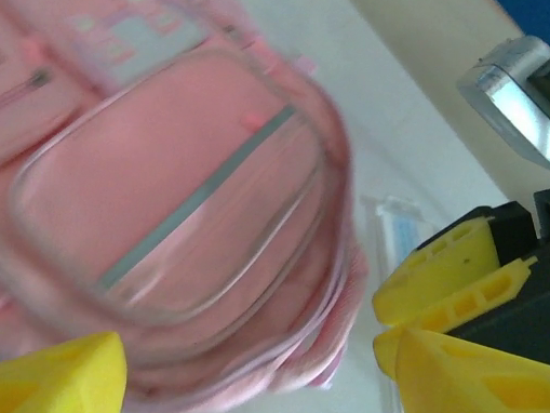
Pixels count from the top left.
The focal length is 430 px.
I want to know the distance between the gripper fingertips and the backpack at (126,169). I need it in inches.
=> 8.8
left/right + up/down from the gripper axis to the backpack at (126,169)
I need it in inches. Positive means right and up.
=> -3.6, -1.7
